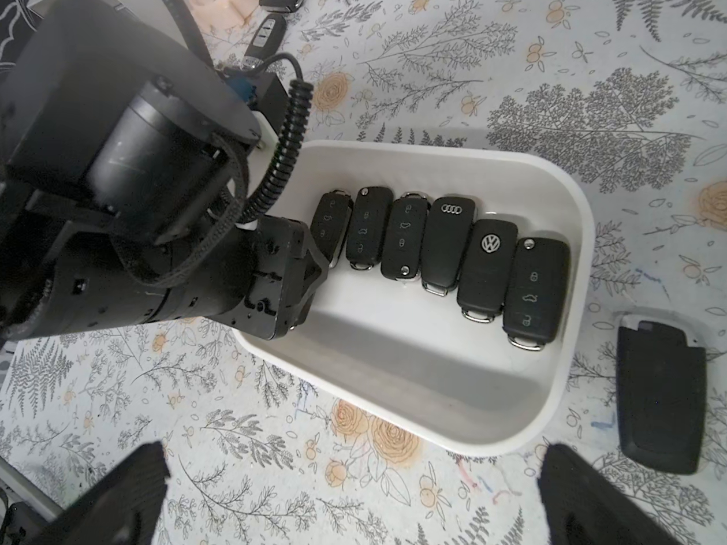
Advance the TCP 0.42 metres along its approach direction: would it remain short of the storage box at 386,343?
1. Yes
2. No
2. No
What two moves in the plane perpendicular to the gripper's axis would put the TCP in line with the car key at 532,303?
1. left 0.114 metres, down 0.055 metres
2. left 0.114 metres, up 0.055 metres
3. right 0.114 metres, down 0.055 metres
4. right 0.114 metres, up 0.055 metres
3. right 0.114 metres, down 0.055 metres
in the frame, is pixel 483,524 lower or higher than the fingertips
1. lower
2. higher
1. lower
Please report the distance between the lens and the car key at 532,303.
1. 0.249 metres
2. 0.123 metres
1. 0.249 metres
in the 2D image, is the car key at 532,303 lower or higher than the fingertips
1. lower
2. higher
2. higher
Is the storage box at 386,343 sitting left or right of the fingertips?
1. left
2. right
2. right
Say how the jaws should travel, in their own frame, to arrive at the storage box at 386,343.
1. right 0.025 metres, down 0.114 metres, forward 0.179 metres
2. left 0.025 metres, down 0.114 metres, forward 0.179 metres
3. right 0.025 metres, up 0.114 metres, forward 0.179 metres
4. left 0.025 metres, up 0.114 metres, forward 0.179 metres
1. right 0.025 metres, down 0.114 metres, forward 0.179 metres
